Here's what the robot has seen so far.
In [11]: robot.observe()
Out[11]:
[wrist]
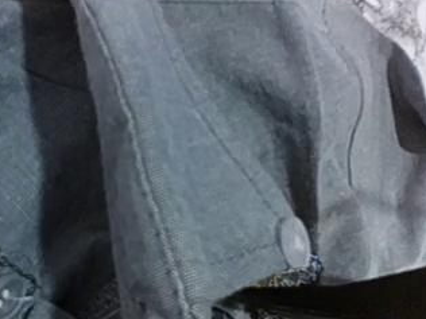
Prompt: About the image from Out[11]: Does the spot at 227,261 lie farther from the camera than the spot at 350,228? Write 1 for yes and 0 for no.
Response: 0

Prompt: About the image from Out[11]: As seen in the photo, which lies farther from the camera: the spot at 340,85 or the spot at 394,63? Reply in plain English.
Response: That's the spot at 394,63.

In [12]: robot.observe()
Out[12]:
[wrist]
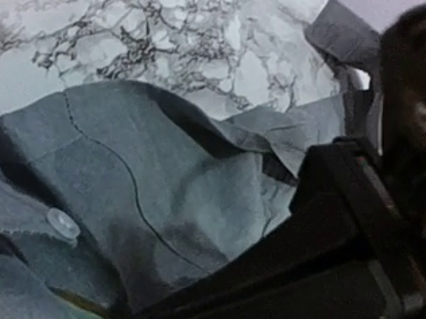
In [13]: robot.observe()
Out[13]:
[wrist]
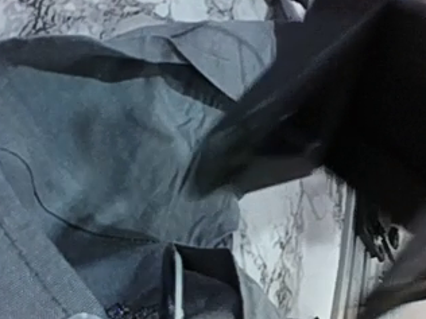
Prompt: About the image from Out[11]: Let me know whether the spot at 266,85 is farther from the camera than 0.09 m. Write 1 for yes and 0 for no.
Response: 1

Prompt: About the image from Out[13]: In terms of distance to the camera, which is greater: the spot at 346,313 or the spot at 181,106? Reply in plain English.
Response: It's the spot at 346,313.

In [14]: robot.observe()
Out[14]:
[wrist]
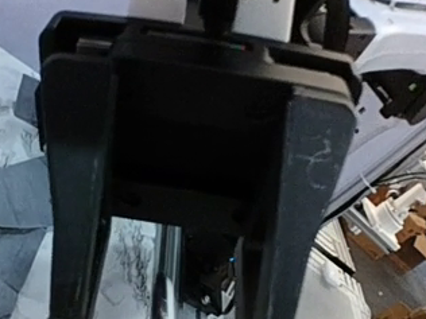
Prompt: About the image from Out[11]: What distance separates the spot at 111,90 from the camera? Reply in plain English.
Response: Roughly 0.085 m.

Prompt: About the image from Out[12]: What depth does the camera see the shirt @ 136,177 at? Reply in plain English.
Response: 0.235 m from the camera.

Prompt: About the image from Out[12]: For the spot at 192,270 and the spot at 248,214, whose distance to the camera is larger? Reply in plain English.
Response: Looks like the spot at 248,214.

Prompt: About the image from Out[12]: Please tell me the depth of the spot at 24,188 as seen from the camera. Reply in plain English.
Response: Depth: 0.191 m.

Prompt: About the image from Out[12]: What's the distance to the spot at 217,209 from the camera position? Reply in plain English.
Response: About 0.265 m.

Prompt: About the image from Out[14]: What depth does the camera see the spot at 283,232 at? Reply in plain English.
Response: The camera is 0.104 m from the spot at 283,232.

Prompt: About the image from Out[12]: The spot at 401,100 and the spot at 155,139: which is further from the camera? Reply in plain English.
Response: Farther: the spot at 155,139

